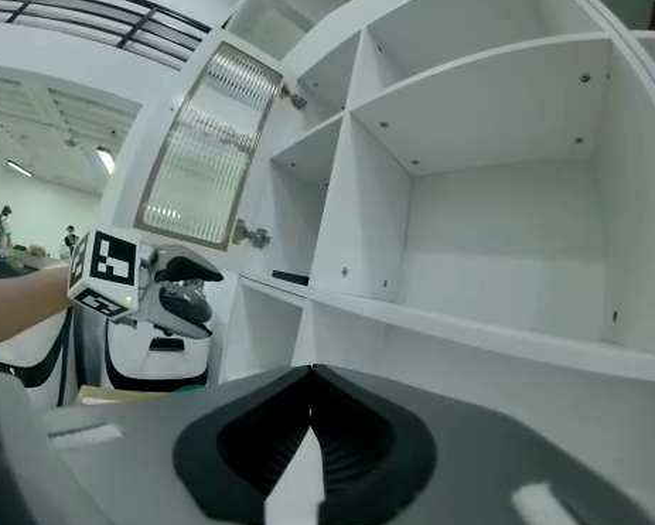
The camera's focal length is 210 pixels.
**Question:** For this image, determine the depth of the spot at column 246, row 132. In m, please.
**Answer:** ~0.482 metres

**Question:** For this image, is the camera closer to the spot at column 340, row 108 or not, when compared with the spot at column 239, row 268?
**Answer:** No

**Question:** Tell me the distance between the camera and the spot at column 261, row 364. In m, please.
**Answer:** ~0.534 metres

